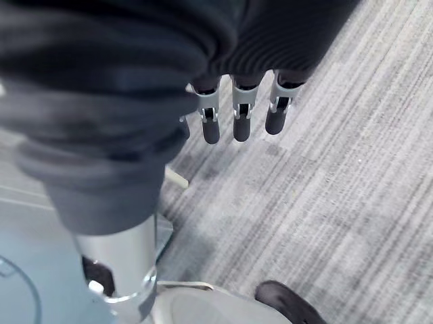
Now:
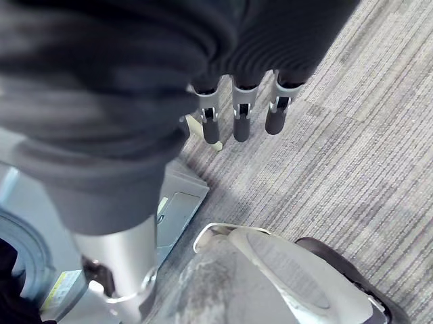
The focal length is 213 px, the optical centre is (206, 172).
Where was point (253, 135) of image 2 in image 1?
[217, 172]
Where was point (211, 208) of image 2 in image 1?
[176, 250]
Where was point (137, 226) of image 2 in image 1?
on the gripper
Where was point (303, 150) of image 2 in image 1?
[264, 188]
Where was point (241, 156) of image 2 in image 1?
[206, 193]
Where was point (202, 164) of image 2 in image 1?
[168, 202]
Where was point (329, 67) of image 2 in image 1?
hidden
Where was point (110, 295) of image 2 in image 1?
on the gripper
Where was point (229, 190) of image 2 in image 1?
[194, 229]
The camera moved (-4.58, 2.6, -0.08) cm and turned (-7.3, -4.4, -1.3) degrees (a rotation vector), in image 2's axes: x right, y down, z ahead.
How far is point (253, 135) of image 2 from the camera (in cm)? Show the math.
Same point in image 1: (217, 172)
Lens distortion: small
With the camera's turn undone = (217, 172) rotated by (7.3, 4.4, 1.3) degrees = (234, 145)
Shift in x = 234 - 253 = -19 px
Pixels from centre = 234 - 206 = 28 px
Depth = (focal length * move right - pixels from centre * move ahead) / shift = (213 * (-4.58) - 28 * (-0.08)) / (-19) = (-975.54 - (-2.24)) / (-19) = -973.3 / (-19) = 51.2 cm
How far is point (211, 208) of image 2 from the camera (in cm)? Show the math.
Same point in image 1: (176, 250)
Lens distortion: small
With the camera's turn undone = (176, 250) rotated by (7.3, 4.4, 1.3) degrees = (192, 219)
Shift in x = 192 - 211 = -19 px
Pixels from centre = 192 - 206 = -14 px
Depth = (focal length * move right - pixels from centre * move ahead) / shift = (213 * (-4.58) - (-14) * (-0.08)) / (-19) = (-975.54 - 1.12) / (-19) = -976.66 / (-19) = 51.4 cm
